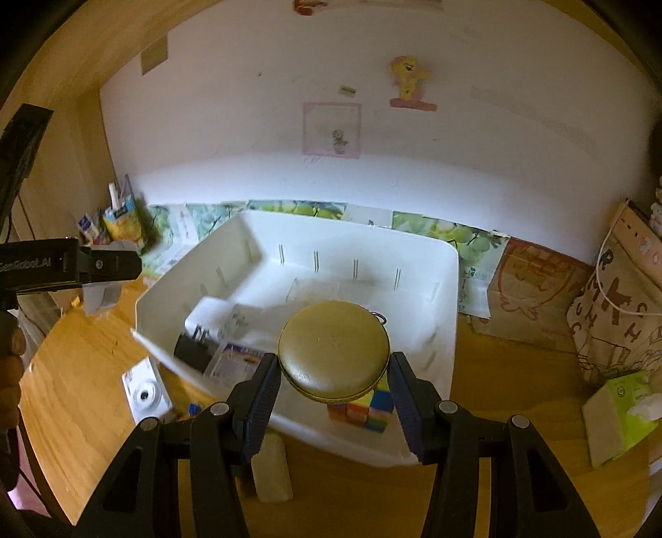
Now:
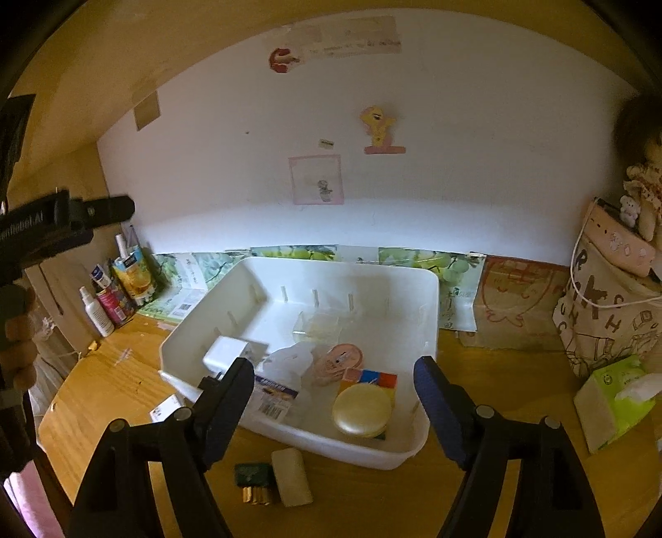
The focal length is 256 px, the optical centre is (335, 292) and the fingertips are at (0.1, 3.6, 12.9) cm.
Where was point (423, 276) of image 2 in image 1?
[441, 248]
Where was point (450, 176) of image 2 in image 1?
[482, 144]
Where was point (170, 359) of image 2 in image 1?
[146, 317]
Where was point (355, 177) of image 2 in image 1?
[375, 130]
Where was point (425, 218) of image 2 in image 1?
[450, 185]
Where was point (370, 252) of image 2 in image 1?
[383, 215]
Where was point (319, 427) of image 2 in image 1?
[306, 411]
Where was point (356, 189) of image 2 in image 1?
[375, 144]
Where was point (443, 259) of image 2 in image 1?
[464, 234]
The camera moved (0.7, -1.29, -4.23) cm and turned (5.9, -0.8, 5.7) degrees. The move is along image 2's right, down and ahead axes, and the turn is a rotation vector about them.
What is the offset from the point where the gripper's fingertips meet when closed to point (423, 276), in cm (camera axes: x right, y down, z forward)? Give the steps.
Same point in image 1: (441, 248)
Lens distortion: too large to triangulate
Depth ≈ 32.1 cm
Right of the camera ≈ 11.6 cm
Down from the camera ≈ -2.1 cm
From the fingertips = (right, down, depth) − fingertips = (11.6, -2.1, 32.1) − (0.1, 3.6, 12.9) = (11.5, -5.7, 19.2) cm
Is that point where the fingertips would close? no
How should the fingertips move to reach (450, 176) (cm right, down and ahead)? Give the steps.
Same point in image 1: (482, 144)
Lens distortion: too large to triangulate
Depth ≈ 26.5 cm
Right of the camera ≈ 14.0 cm
Down from the camera ≈ -14.0 cm
From the fingertips = (right, down, depth) − fingertips = (14.0, -14.0, 26.5) − (0.1, 3.6, 12.9) = (13.9, -17.6, 13.6) cm
Is that point where the fingertips would close? no
